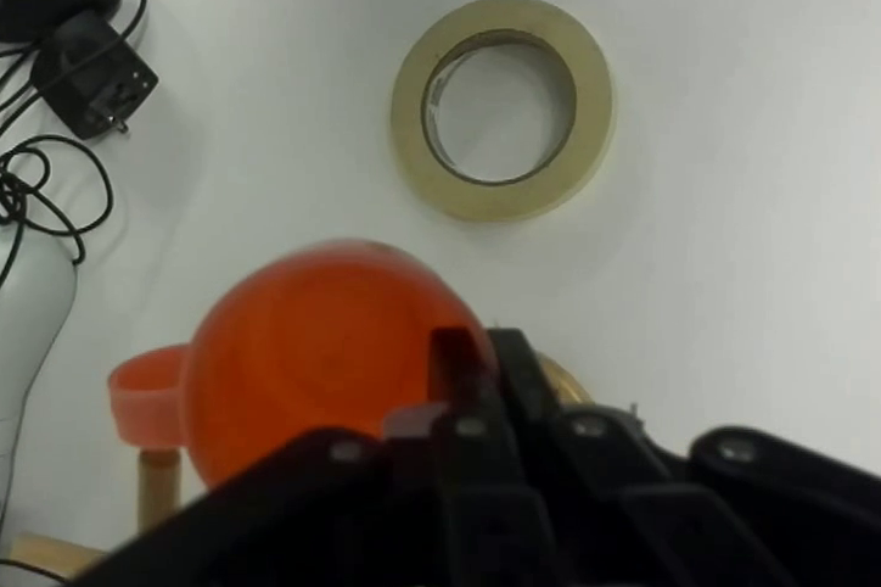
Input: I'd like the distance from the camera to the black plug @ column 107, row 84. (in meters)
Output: The depth is 0.532 meters.
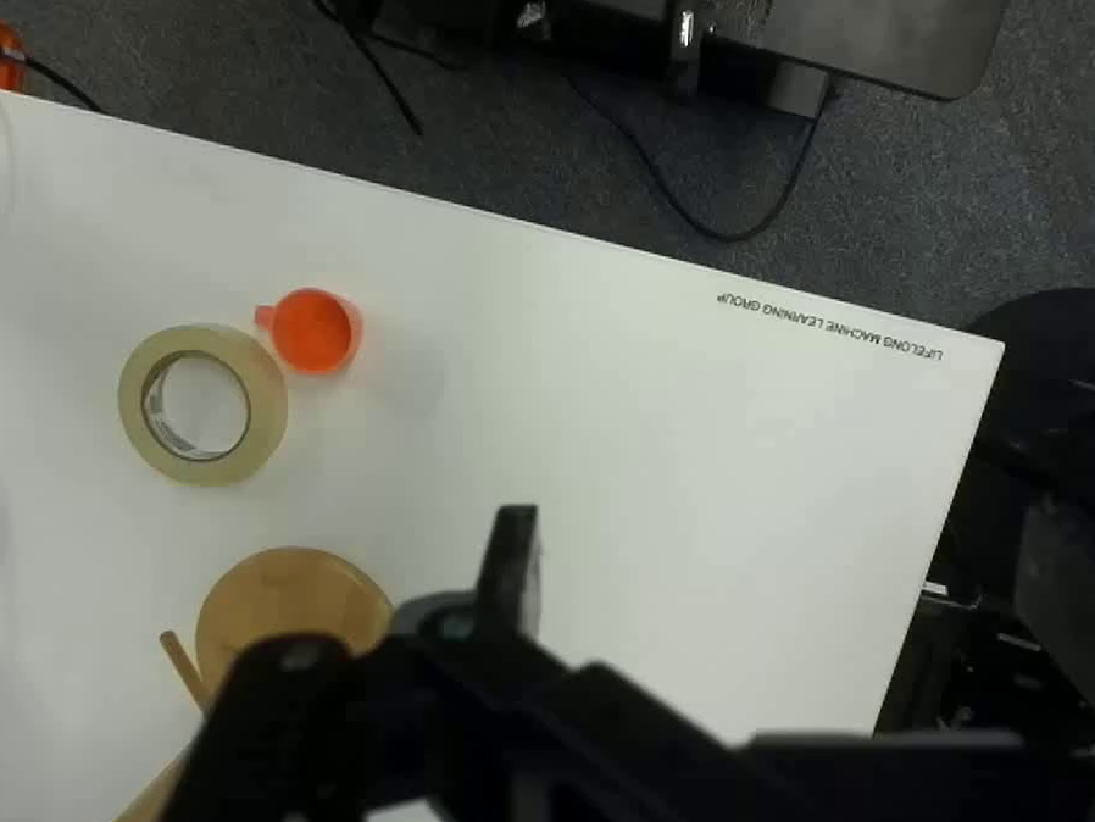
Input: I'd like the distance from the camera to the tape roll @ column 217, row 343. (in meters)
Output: The depth is 0.623 meters.
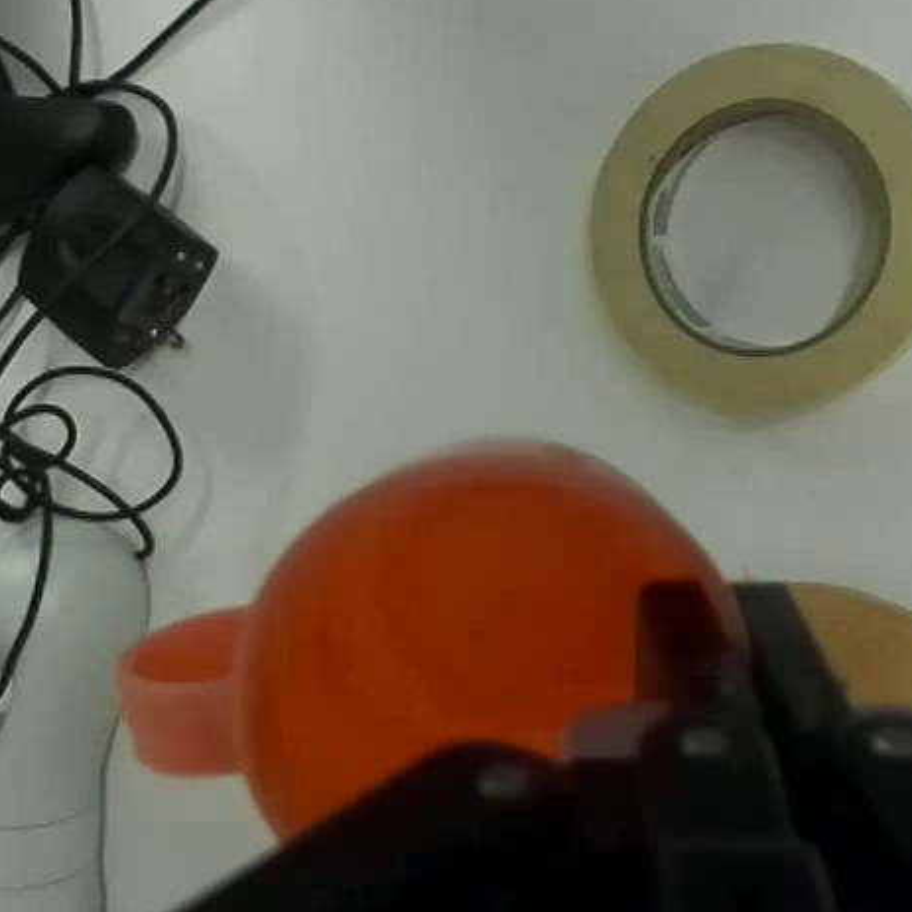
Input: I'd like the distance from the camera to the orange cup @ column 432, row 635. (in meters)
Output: The depth is 0.172 meters.
